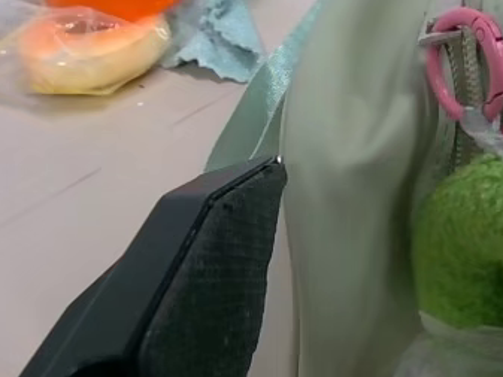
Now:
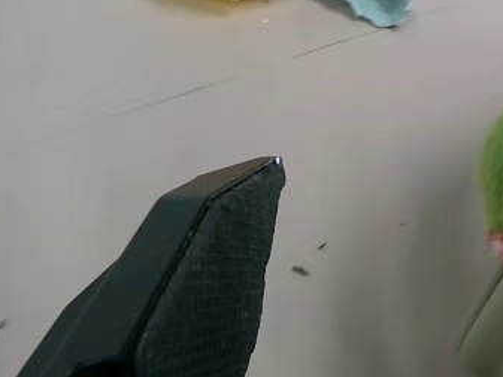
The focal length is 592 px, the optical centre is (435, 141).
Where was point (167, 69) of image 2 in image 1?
[57, 168]
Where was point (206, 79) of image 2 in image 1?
[91, 168]
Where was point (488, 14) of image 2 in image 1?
hidden
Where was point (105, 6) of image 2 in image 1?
out of view
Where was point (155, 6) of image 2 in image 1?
[42, 117]
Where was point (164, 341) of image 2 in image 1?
on the gripper
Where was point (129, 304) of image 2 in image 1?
on the gripper
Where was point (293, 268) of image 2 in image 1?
hidden
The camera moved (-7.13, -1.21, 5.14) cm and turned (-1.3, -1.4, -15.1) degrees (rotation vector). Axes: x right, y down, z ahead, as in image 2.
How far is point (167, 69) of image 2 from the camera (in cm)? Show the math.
Match in image 1: (57, 168)
Lens distortion: too large to triangulate
Estimated depth ≈ 27.6 cm
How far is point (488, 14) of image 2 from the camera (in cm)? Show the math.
Match in image 1: hidden, so can't triangulate
Estimated depth ≈ 40.1 cm
